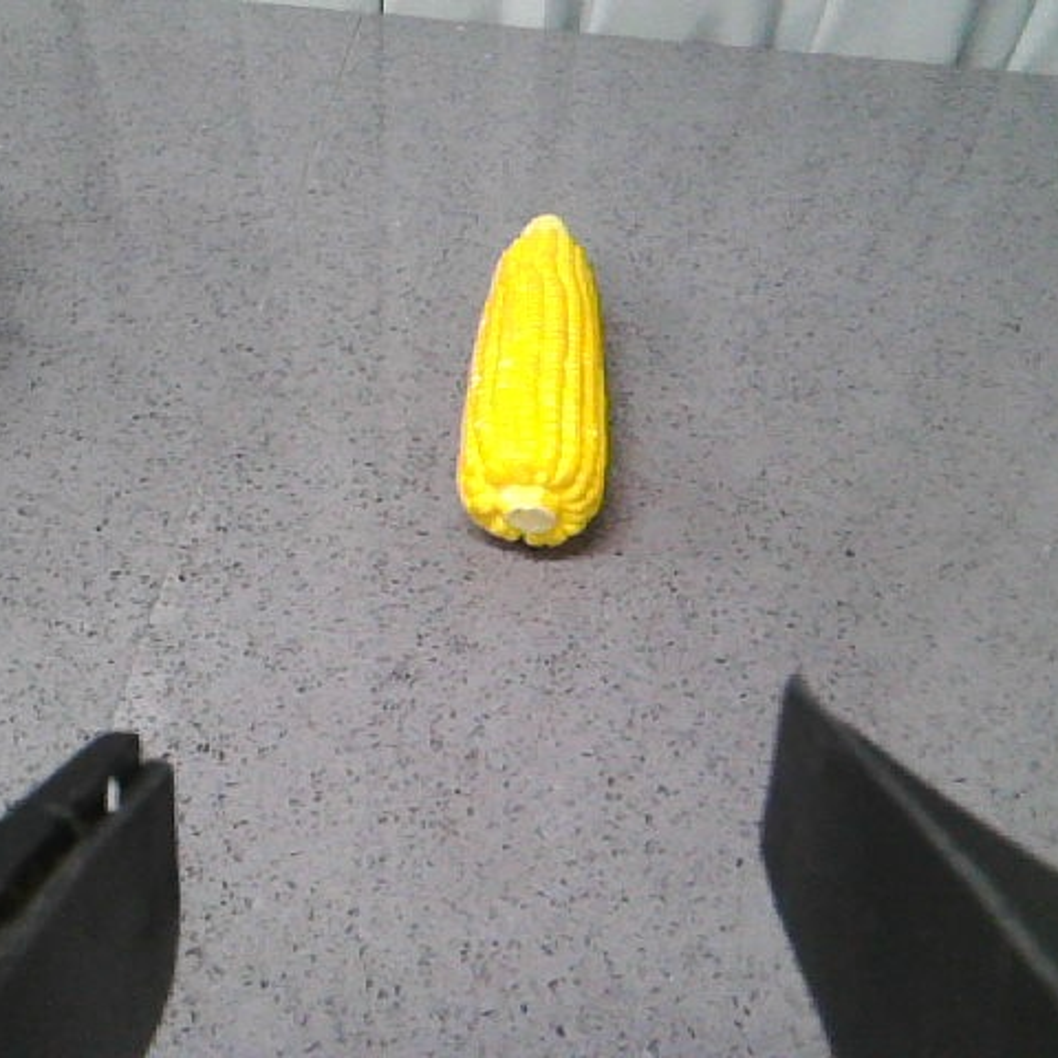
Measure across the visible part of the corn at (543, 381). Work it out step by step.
Physical size ≈ 4.8 cm
Edges: (470, 381), (605, 381)
Size in pixels = 605 - 470 = 135 px
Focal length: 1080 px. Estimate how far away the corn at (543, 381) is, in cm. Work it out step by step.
Depth = focal length × physical size / size in pixels = 1080 × 4.8 / 135 = 38.4 cm
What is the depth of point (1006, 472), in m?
0.425
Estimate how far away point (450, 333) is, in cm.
46.8
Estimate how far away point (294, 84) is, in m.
0.614
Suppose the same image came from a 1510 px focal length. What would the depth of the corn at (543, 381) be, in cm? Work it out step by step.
Depth = focal length × physical size / size in pixels = 1510 × 4.8 / 135 = 53.7 cm
